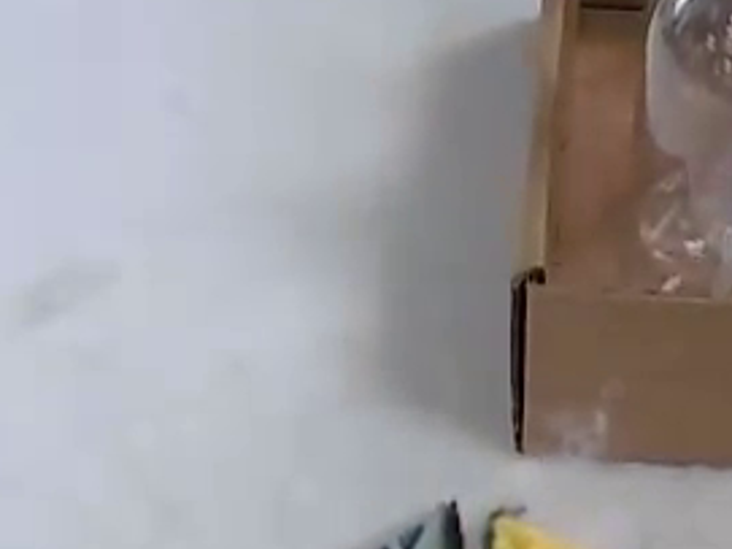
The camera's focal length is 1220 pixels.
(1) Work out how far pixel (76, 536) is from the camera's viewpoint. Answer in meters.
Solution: About 0.245 m
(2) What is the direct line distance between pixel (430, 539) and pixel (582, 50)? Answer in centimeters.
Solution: About 24.4 cm
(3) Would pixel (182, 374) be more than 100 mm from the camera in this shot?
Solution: Yep
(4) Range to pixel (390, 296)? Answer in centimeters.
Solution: About 28.4 cm
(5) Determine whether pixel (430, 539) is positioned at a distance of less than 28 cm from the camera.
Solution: Yep
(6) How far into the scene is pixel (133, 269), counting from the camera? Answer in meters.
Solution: About 0.298 m
